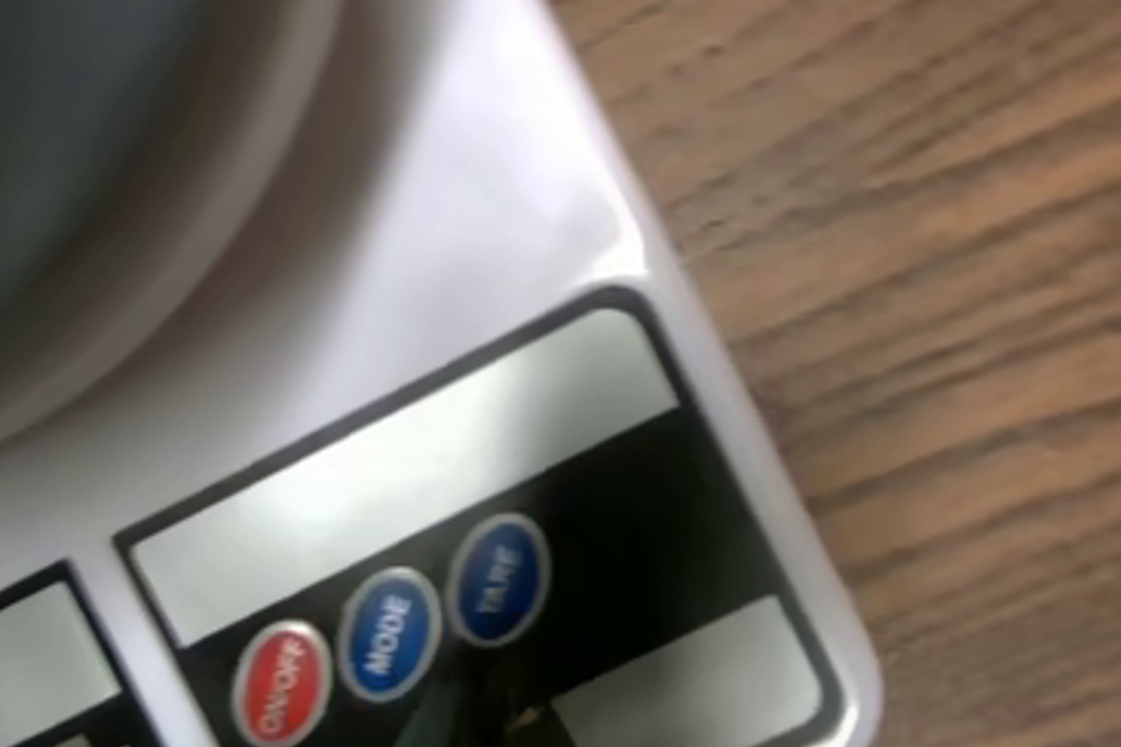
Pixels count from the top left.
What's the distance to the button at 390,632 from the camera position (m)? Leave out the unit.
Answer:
0.114
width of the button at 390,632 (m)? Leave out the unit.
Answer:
0.011
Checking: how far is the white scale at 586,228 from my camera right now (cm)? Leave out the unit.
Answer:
11.2
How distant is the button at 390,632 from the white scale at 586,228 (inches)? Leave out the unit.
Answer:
2.0
